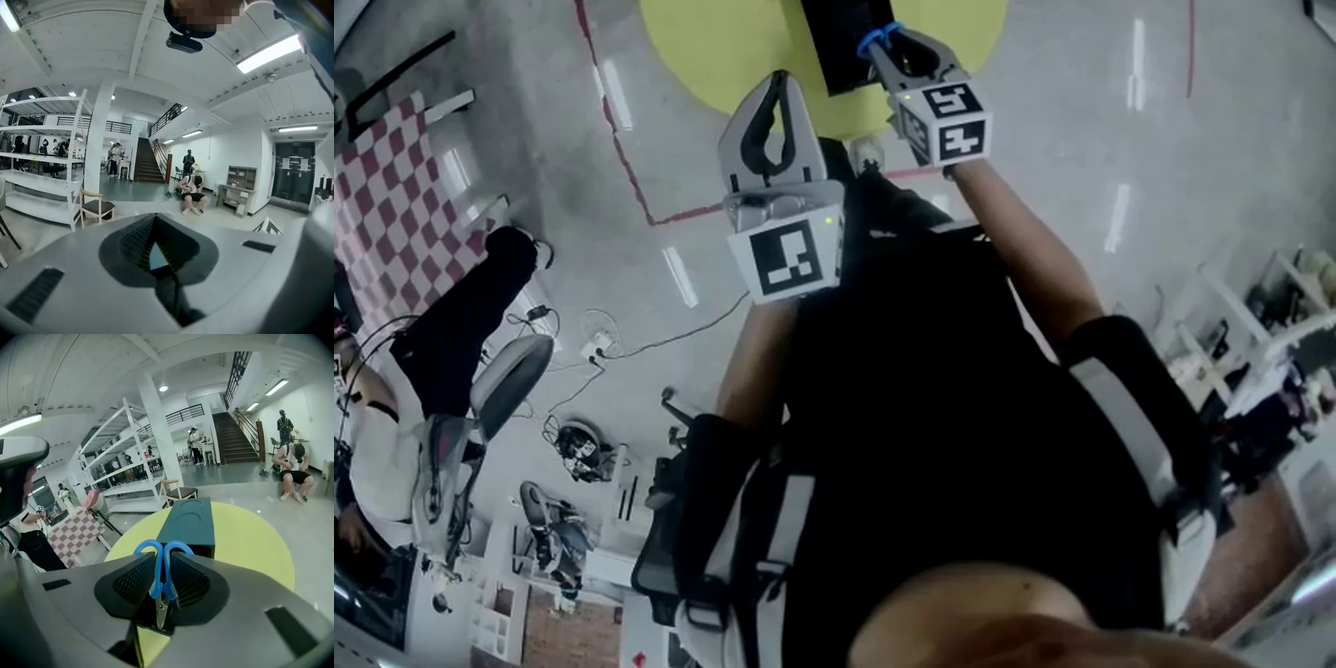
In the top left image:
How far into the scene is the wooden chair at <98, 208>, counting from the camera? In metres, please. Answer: about 1.04 m
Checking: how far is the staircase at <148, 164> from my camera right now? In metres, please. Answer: about 4.29 m
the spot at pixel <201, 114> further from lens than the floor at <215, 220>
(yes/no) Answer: yes
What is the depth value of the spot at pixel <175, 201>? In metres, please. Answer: about 2.14 m
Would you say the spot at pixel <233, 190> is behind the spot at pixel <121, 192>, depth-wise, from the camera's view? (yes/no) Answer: yes
